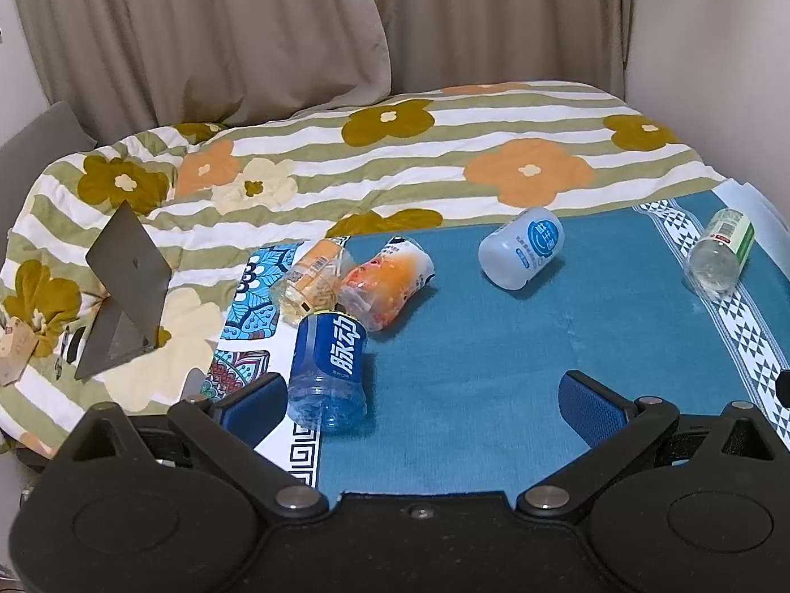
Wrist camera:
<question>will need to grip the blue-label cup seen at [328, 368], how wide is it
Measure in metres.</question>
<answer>About 0.057 metres.</answer>
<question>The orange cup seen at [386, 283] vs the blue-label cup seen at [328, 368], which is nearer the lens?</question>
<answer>The blue-label cup.</answer>
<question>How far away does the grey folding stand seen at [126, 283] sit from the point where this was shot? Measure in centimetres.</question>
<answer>About 62.6 centimetres.</answer>
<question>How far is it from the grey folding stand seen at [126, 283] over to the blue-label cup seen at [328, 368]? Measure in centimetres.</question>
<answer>About 56.4 centimetres.</answer>
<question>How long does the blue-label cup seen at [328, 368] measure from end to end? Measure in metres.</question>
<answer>About 0.101 metres.</answer>
